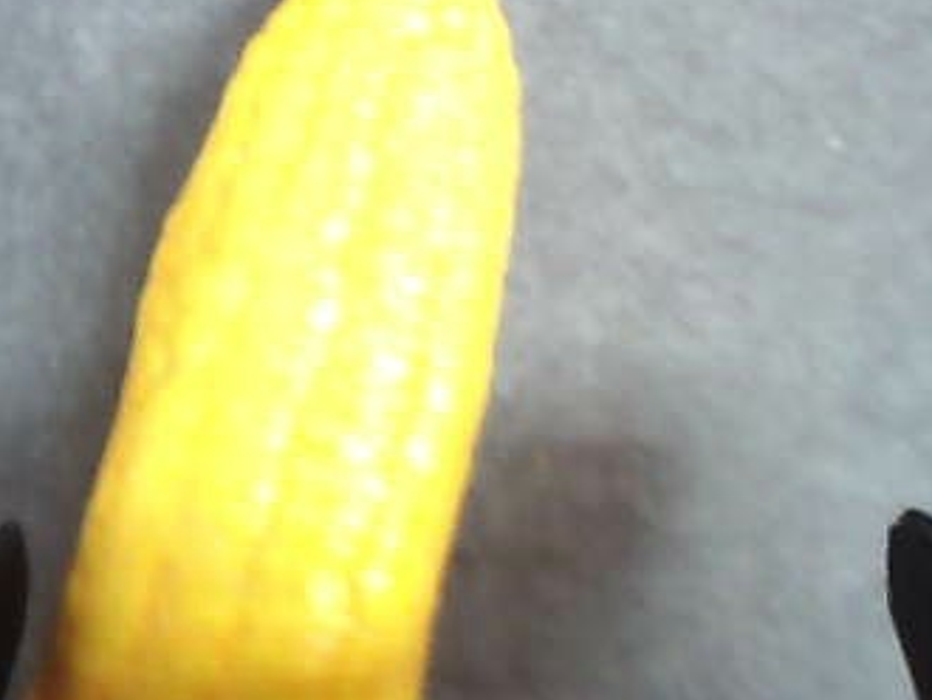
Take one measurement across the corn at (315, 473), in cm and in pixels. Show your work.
Physical size ≈ 3.7 cm
Edges: (111, 439), (462, 498)
Apparent size = √((462 − 111)² + (498 − 439)²) = 356 px
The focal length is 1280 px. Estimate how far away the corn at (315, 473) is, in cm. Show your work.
Distance = focal length × physical size / apparent size = 1280 × 3.7 / 356 = 13.3 cm
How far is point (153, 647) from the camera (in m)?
0.120
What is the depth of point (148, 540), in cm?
12.6
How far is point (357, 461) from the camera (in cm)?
12.9
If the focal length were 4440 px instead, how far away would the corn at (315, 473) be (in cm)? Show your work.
Distance = focal length × physical size / apparent size = 4440 × 3.7 / 356 = 46.1 cm
